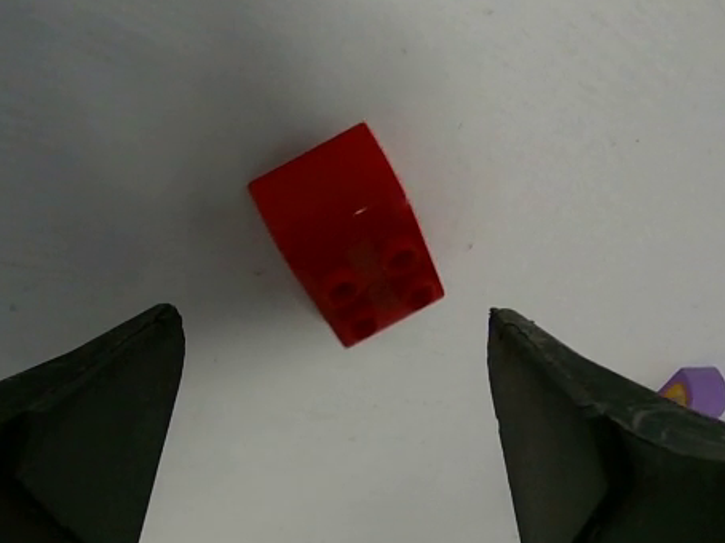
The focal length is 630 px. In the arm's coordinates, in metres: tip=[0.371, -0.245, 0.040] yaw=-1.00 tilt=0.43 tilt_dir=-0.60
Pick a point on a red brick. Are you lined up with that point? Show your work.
Red brick: at (348, 233)
Where the gripper would land: (325, 306)
Offset right in the image ≈ 0.007 m
Offset up in the image ≈ 0.019 m
Image right, in the arm's axes = (cos(yaw), sin(yaw)) = (cos(-1.00), sin(-1.00)) = (0.540, -0.841)
Image up, in the arm's axes = (-sin(yaw), cos(yaw)) = (0.841, 0.540)
Move = offset right × image right + offset up × image up = 0.007 × (0.540, -0.841) + 0.019 × (0.841, 0.540) = (0.020, 0.004) m
Target = tip + move = (0.371, -0.245) + (0.020, 0.004) = (0.391, -0.241) m
Length of the move = √(0.020² + 0.004²) = 0.02040 m
Lined up (within 0.02 m)? 0.02040 ≥ 0.02, so no
